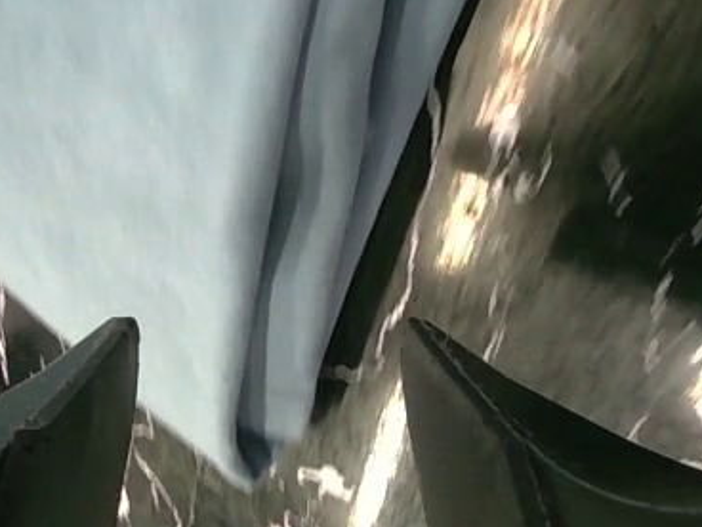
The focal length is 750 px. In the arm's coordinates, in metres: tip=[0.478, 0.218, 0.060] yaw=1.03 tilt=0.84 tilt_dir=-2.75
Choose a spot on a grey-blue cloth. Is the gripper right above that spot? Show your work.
Grey-blue cloth: at (136, 10)
Spot straight below the gripper: (403, 251)
Gap right in the image ~ -0.055 m
Gap up in the image ~ 0.056 m
Image right, in the arm's axes = (cos(yaw), sin(yaw)) = (cos(1.03), sin(1.03)) = (0.515, 0.857)
Image up, in the arm's axes = (-sin(yaw), cos(yaw)) = (-0.857, 0.515)
Move = gap right * image right + gap up * image up = -0.055 * (0.515, 0.857) + 0.056 * (-0.857, 0.515) = (-0.076, -0.018) m
Target = tip + move = (0.478, 0.218) + (-0.076, -0.018) = (0.402, 0.200) m
Distance to move = sqrt((-0.076)**2 + (-0.018)**2) = 0.078 m
Lined up (within 0.02 m)? 0.078 >= 0.02, so no
